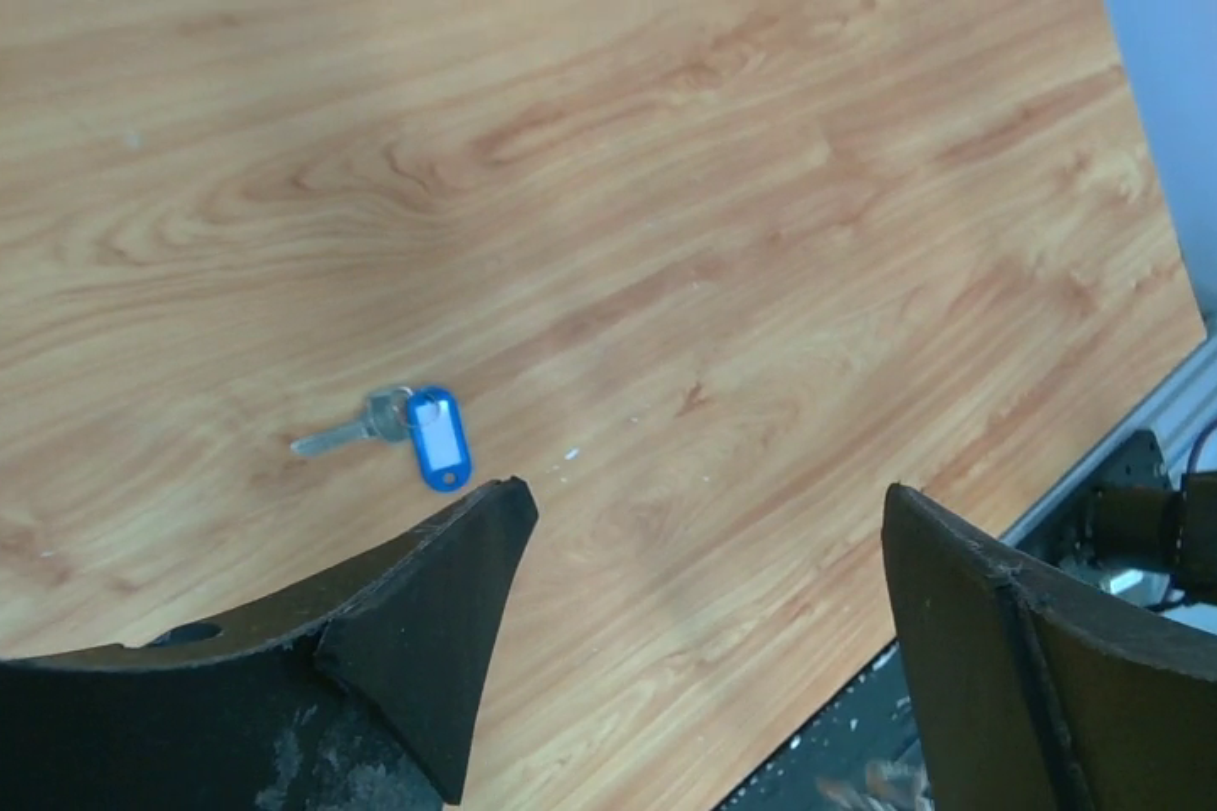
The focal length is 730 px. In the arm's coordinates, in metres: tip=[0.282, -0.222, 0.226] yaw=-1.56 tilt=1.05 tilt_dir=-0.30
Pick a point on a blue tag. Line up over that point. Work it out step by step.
Blue tag: pixel (435, 421)
Where the gripper would land: (475, 478)
Error right in the image ≈ -0.020 m
Error up in the image ≈ 0.026 m
Image right, in the arm's axes = (cos(yaw), sin(yaw)) = (cos(-1.56), sin(-1.56)) = (0.011, -1.000)
Image up, in the arm's axes = (-sin(yaw), cos(yaw)) = (1.000, 0.011)
Move = error right * image right + error up * image up = -0.020 * (0.011, -1.000) + 0.026 * (1.000, 0.011) = (0.026, 0.020) m
New position = tip + move = (0.282, -0.222) + (0.026, 0.020) = (0.308, -0.202) m
Distance to move = sqrt(0.026^2 + 0.020^2) = 0.033 m
Lined up to begin with (within 0.02 m)? 0.033 >= 0.02, so no
